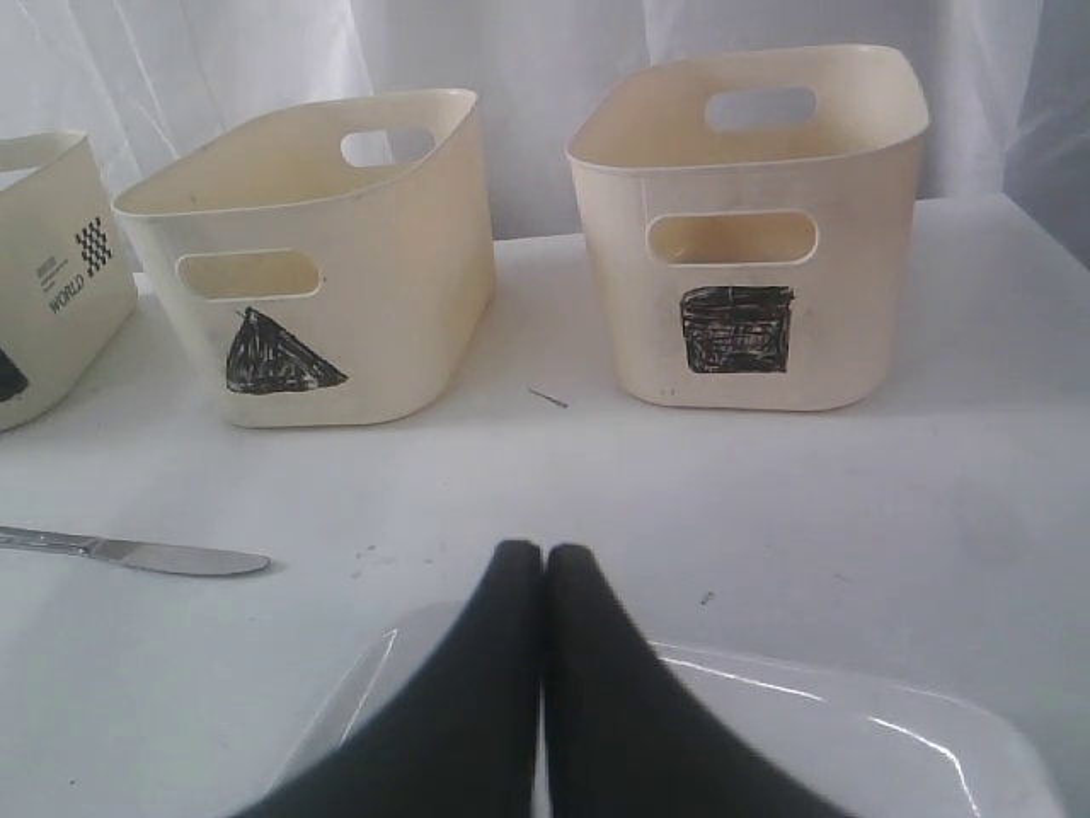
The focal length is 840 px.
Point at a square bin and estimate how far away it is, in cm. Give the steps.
Pixel: (852, 326)
Edge pixels: (587, 246), (911, 221)
Apparent size = √((911 - 587)² + (246 - 221)²) = 325 px
Physical size ≈ 16.7 cm
Depth = focal length × physical size / apparent size = 840 × 16.7 / 325 = 43.2 cm
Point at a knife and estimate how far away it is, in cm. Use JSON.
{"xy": [143, 553], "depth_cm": 48.6}
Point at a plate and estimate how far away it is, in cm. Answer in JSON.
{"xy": [886, 735], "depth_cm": 31.5}
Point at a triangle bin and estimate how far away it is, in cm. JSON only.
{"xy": [394, 341], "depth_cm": 51.9}
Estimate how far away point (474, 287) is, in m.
0.633
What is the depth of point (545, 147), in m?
0.782
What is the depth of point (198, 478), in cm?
54.6
